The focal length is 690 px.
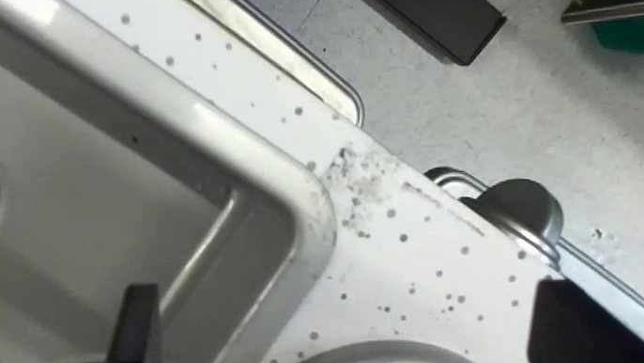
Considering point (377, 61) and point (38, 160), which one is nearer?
point (38, 160)

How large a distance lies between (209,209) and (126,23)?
0.357 ft

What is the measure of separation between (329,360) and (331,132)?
3.34 inches

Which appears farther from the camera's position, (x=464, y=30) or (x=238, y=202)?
(x=464, y=30)

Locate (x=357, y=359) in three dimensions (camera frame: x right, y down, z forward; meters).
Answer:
(0.013, 0.066, 0.256)

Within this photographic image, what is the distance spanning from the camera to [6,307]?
0.292 m

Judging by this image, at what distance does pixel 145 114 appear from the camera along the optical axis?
0.749 ft

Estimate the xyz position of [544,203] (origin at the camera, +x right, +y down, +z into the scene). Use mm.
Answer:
(96, 10, 318)

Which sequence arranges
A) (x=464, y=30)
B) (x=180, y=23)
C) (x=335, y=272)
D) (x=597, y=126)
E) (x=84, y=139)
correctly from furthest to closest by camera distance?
(x=597, y=126) > (x=464, y=30) > (x=84, y=139) > (x=335, y=272) > (x=180, y=23)

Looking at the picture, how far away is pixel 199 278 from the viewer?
0.301 m

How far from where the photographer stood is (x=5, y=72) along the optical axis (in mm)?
273

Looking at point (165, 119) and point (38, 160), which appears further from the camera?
point (38, 160)

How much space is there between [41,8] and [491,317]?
0.196 m

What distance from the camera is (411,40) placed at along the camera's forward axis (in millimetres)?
886

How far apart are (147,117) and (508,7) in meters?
0.772

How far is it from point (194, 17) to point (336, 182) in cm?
7.5

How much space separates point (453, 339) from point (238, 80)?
0.129 m

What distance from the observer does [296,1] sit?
2.757ft

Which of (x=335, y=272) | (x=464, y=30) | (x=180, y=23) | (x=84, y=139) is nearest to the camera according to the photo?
(x=180, y=23)

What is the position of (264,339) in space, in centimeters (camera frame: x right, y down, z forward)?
(-2.1, 5.8, 24.8)

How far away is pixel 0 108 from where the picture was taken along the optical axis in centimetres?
27.6

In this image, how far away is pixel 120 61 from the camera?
219mm

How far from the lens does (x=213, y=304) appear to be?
0.900ft
